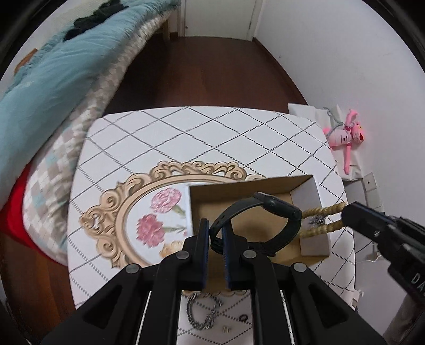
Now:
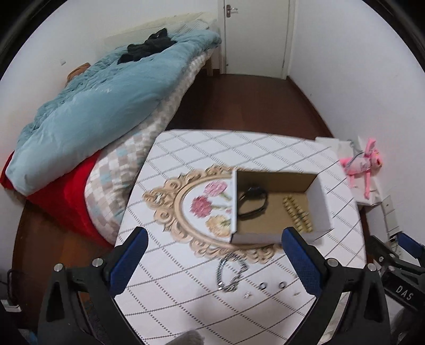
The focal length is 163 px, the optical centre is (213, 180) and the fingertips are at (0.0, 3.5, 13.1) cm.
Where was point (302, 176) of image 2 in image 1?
[291, 179]
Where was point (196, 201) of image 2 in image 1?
[143, 223]
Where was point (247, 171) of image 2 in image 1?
[206, 182]
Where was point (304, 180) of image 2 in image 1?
[292, 182]
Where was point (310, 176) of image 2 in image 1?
[301, 178]
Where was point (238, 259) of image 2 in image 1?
[209, 295]
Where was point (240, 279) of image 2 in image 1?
[216, 314]
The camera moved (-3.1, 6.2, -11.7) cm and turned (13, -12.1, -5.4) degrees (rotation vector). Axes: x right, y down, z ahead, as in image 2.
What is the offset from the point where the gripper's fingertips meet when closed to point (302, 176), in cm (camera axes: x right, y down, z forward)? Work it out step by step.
In image 1: (291, 179)
Lens distortion: large, but it has little effect on this depth
With the camera's turn undone = (291, 179) rotated by (-13, 12.1, 5.4) degrees = (340, 230)
Shift in y = 230 - 176 = 54 px
Pixels from centre = 230 - 180 = 50 px
Depth = (focal length × move down - pixels from centre × move ahead) / shift = (163 × 6.2 - 50 × (-11.7)) / 54 = (1010.6 - (-585)) / 54 = 1595.6 / 54 = 29.5 cm
Right of the camera ≈ 17.9 cm
Down from the camera ≈ -0.9 cm
From the fingertips = (right, down, depth) - fingertips = (17.9, -0.9, 29.5) - (0.0, 3.5, 13.1) = (17.9, -4.4, 16.4) cm
Would closing now pinch that exact spot? no
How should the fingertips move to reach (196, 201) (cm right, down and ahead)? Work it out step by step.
In image 1: (143, 223)
Lens distortion: small
With the camera's turn undone = (143, 223) rotated by (-13, 12.1, 5.4) degrees = (172, 256)
Shift in y = 256 - 201 = 55 px
Pixels from centre = 256 - 180 = 76 px
Depth = (focal length × move down - pixels from centre × move ahead) / shift = (163 × 6.2 - 76 × (-11.7)) / 55 = (1010.6 - (-889.2)) / 55 = 1899.8 / 55 = 34.5 cm
Right of the camera = (x - centre x) × depth / focal length = (196 - 213) × 34.5 / 163 = -3.6 cm
Down from the camera = (y - centre y) × depth / focal length = (201 - 180) × 34.5 / 163 = 4.4 cm
From the fingertips = (right, down, depth) - fingertips = (-3.6, 4.4, 34.5) - (0.0, 3.5, 13.1) = (-3.6, 0.9, 21.4) cm
Would closing now pinch that exact spot? no
